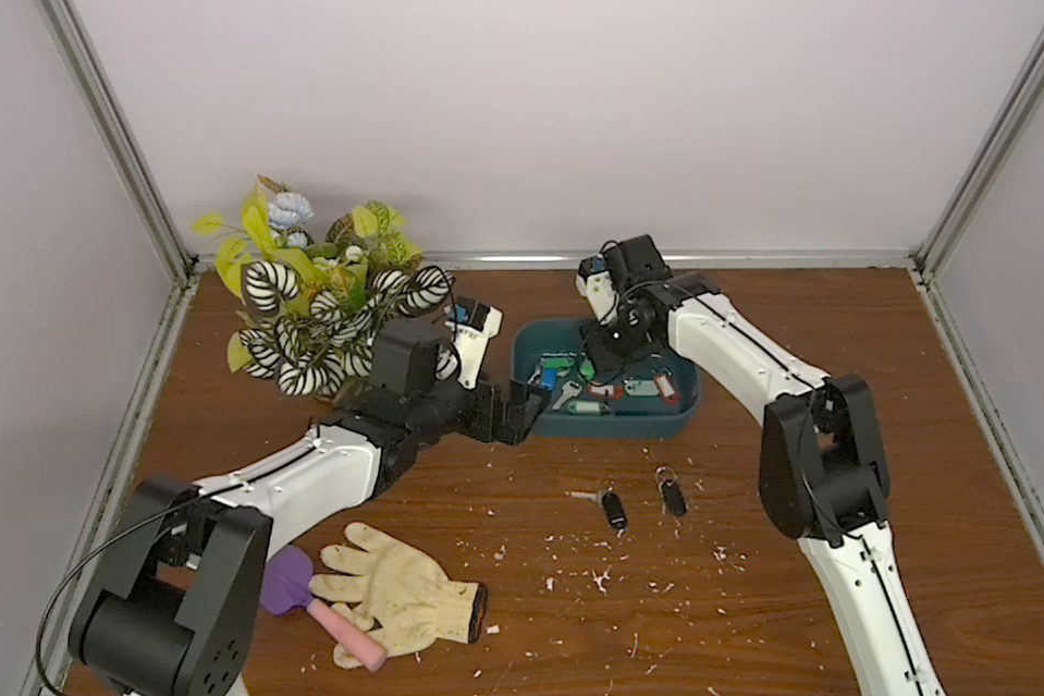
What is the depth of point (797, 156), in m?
1.105
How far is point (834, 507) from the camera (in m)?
0.670
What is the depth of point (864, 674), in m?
0.685
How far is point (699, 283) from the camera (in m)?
0.843
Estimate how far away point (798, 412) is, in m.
0.656
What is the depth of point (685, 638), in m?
0.869
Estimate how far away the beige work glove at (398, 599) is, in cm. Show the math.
Actual size ≈ 20.4 cm
Edge pixels: (321, 559), (476, 639)
Size in the image = √((476 − 321)² + (639 − 559)²) = 174 px
Focal length ≈ 790 px
Depth = focal length × actual size / size in the image = 790 × 20.4 / 174 = 92.6 cm
